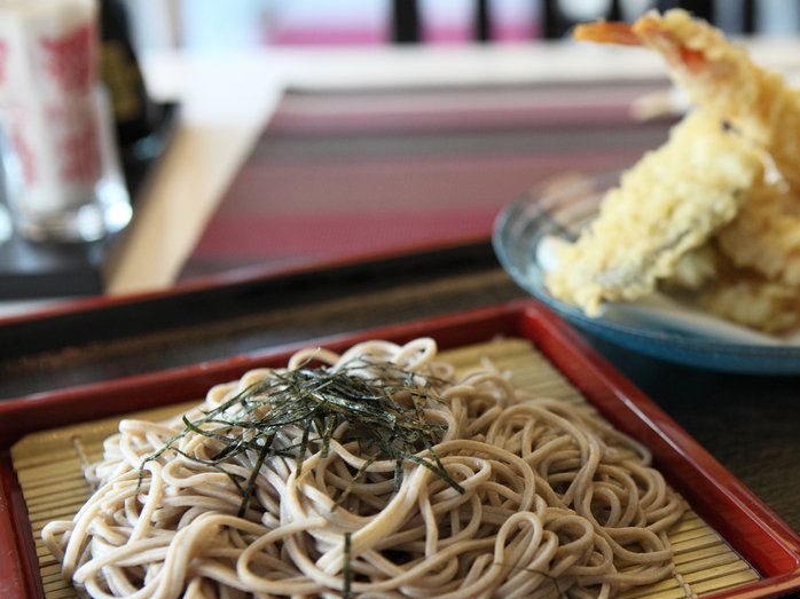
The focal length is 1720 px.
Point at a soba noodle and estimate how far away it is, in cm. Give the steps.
Position in the image: (363, 531)
Opposite edges: (61, 564), (680, 499)
Size in pixels = sqrt((680 - 61)**2 + (564 - 499)**2) = 622 px
Real size ~ 17.5 cm
Distance = focal length * real size / size in pixels = 1720 * 17.5 / 622 = 48.4 cm
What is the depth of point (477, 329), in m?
0.599
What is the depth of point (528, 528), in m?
0.487
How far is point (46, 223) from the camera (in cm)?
72.0
